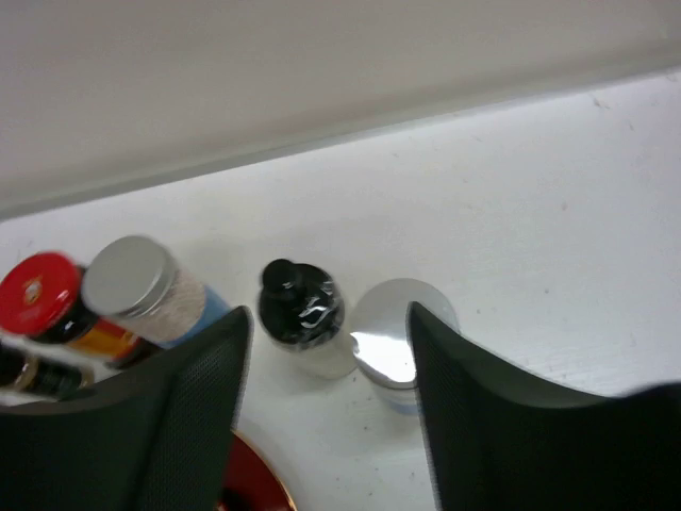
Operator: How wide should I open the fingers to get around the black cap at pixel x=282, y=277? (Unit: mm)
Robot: 25 millimetres.
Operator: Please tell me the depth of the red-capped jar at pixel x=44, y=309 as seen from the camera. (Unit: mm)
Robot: 291 millimetres.
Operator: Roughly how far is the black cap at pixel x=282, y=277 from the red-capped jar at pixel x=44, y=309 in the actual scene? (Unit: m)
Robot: 0.18 metres.
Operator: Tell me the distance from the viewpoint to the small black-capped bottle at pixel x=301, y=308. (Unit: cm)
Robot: 27 centimetres.
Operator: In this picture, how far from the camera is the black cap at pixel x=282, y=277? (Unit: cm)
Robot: 25 centimetres.
